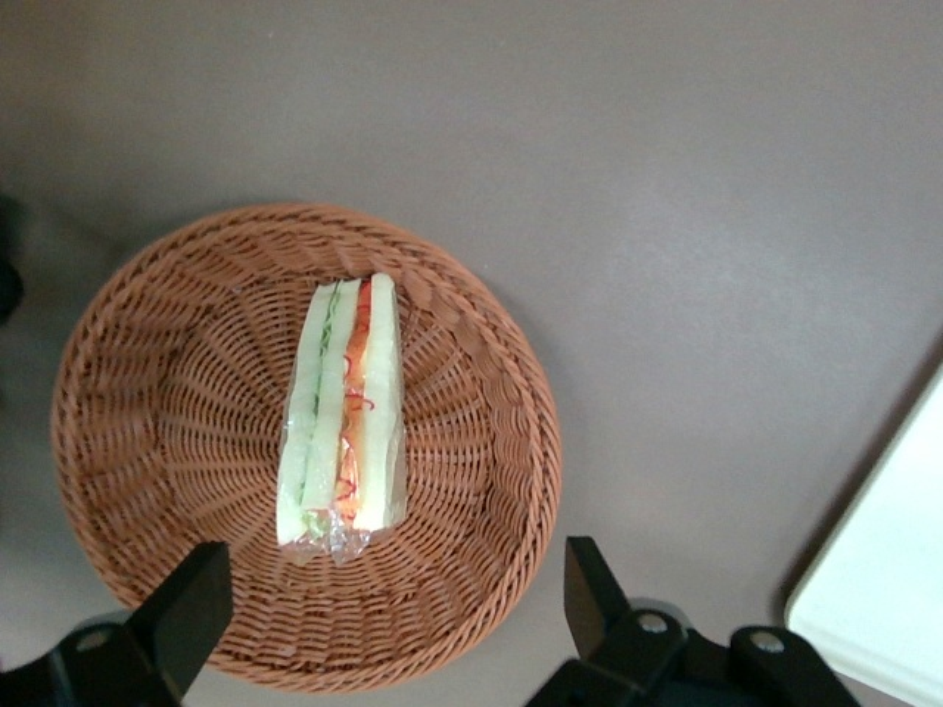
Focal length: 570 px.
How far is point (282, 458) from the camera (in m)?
0.260
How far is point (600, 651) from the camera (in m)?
0.098
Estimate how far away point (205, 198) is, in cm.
34.7
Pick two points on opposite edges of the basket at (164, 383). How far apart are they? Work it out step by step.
Real size ~ 28.8 cm
Edges: (97, 295), (522, 596)
Size in the image = sqrt((522 - 97)**2 + (596 - 295)**2) = 521 px
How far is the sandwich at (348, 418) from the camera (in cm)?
27.3
